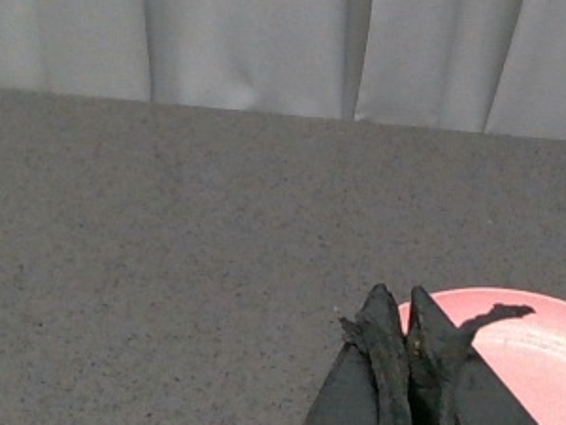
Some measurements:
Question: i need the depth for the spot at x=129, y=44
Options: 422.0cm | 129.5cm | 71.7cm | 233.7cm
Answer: 71.7cm

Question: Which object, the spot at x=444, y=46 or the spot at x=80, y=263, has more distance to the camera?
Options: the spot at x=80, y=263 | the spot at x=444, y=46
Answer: the spot at x=444, y=46

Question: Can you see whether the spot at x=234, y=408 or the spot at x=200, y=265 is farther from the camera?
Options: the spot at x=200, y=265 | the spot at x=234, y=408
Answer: the spot at x=200, y=265

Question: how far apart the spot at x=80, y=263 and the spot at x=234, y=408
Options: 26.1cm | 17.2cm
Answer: 17.2cm

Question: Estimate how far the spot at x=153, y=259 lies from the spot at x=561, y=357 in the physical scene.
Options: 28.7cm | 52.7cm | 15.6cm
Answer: 28.7cm

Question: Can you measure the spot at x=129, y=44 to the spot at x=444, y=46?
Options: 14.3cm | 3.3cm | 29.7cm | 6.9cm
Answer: 29.7cm

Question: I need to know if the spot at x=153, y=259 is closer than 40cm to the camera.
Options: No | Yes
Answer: No

